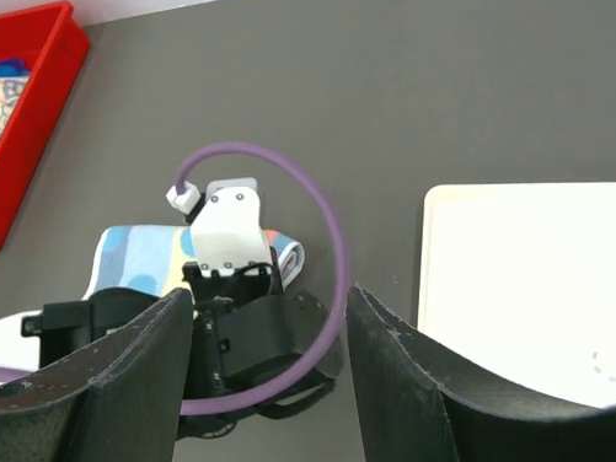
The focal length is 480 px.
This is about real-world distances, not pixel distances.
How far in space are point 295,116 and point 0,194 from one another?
1.408 feet

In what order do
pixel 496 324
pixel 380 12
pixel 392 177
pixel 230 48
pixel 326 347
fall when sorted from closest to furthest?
pixel 326 347 < pixel 496 324 < pixel 392 177 < pixel 380 12 < pixel 230 48

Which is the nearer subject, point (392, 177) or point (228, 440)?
point (228, 440)

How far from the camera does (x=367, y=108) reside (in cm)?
58.0

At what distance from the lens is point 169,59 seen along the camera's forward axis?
73.1 centimetres

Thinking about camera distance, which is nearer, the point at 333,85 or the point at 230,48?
the point at 333,85

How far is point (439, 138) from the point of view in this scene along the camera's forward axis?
53.4 cm

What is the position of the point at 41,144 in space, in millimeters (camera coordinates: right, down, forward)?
(-412, -134, 717)

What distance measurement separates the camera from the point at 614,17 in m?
0.539

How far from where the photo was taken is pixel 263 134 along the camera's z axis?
61.0cm

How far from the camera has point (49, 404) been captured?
0.192 feet

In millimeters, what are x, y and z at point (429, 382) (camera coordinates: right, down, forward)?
(20, 25, 80)

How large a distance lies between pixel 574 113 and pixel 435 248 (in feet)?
0.704

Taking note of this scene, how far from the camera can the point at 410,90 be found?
57.4 cm

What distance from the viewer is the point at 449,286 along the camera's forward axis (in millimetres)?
430

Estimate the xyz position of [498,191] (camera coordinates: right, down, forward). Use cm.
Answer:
(17.2, -3.6, 44.6)

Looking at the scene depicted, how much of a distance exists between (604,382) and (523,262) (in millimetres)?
108

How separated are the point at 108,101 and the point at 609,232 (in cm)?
67.8

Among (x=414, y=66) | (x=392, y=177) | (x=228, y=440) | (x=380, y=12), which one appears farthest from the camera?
(x=380, y=12)

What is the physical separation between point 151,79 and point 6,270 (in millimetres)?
349

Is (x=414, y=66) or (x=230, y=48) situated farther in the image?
(x=230, y=48)

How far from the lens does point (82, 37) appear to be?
0.791 metres

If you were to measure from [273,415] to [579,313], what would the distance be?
0.850 feet
